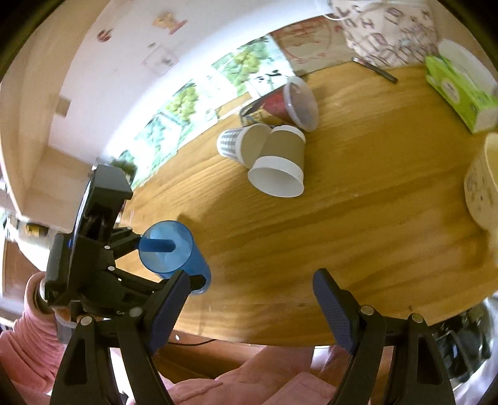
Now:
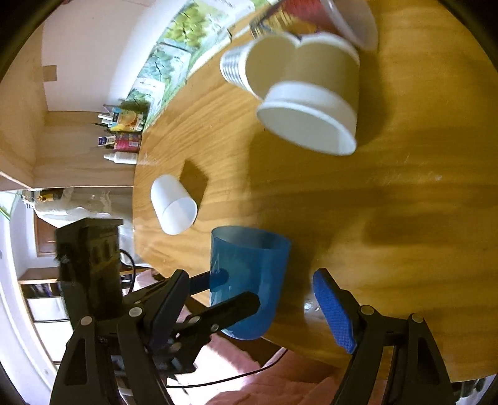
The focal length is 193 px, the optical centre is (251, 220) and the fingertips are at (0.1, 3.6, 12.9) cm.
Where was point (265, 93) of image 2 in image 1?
[251, 163]
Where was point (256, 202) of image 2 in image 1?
[241, 237]
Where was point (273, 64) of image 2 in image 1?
[257, 144]
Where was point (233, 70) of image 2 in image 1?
[230, 146]
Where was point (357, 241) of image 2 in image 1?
[312, 245]
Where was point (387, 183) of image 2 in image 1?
[327, 206]
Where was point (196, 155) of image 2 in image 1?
[188, 211]
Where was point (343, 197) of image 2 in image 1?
[300, 221]
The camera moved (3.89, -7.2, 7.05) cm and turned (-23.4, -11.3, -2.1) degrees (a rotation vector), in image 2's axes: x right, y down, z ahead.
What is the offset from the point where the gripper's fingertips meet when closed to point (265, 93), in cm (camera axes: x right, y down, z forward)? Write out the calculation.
Same point in image 1: (251, 163)
Lens distortion: too large to triangulate
Depth ≈ 13.8 cm
Right of the camera ≈ 1.1 cm
Down from the camera ≈ -10.8 cm
From the fingertips = (right, down, depth) − fingertips = (1.1, -10.8, 13.8) − (0.1, 3.6, 12.9) = (1.0, -14.4, 0.9) cm
Would closing now pinch that exact spot? no
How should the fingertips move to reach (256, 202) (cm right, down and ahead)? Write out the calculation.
Same point in image 1: (241, 237)
Lens distortion: small
With the camera's turn undone = (241, 237) rotated by (23.4, 11.3, 2.1) degrees = (281, 156)
Disparity in y = 156 − 202 = -46 px
Pixels from centre = 156 − 220 = -64 px
Depth = (focal length × move down − pixels from centre × move ahead) / disparity = (193 × (-7.2) − (-64) × 7.05) / (-46) = (-1389.6 − (-451.2)) / (-46) = -938.4 / (-46) = 20.4 cm
Right of the camera = (x − centre x) × depth / focal length = (256 − 251) × 20.4 / 193 = 0.5 cm
Down from the camera = (y − centre y) × depth / focal length = (202 − 220) × 20.4 / 193 = -1.9 cm
From the fingertips = (right, down, depth) − fingertips = (0.5, -1.9, 20.4) − (0.1, 3.6, 12.9) = (0.4, -5.5, 7.5) cm
Would closing now pinch that exact spot? no
